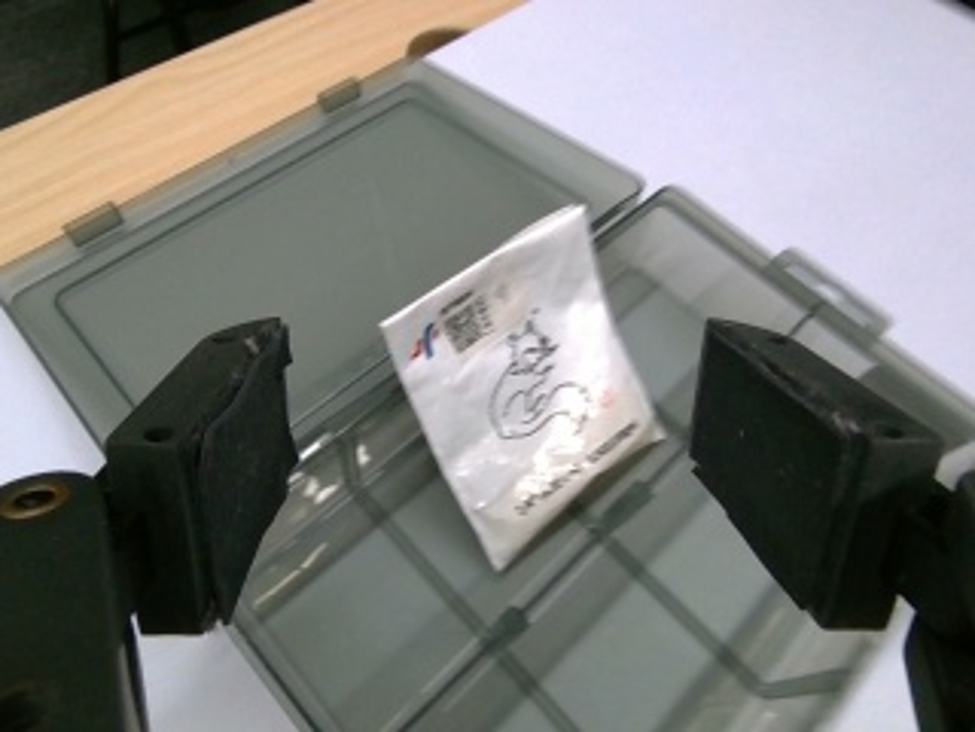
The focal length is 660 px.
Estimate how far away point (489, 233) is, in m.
0.26
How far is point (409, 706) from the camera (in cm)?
18.0
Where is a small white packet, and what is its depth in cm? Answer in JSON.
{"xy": [519, 379], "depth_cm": 19.9}
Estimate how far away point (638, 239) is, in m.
0.25
